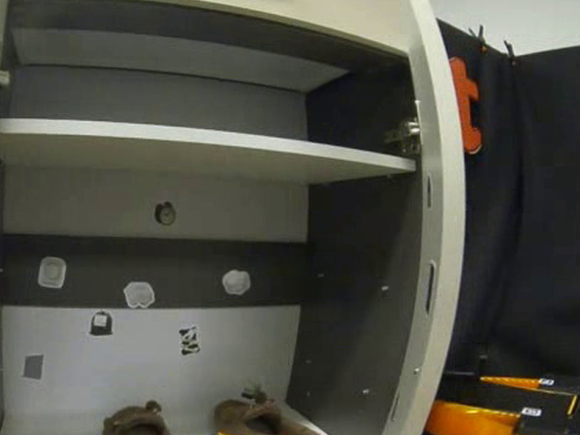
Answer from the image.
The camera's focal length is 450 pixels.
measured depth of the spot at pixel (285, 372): 744 mm
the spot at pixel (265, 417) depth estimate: 524 mm
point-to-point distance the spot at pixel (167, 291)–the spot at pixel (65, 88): 376 mm
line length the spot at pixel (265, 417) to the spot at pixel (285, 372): 221 mm
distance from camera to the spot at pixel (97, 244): 576 mm
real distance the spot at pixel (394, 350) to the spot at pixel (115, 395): 418 mm
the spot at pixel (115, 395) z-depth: 582 mm
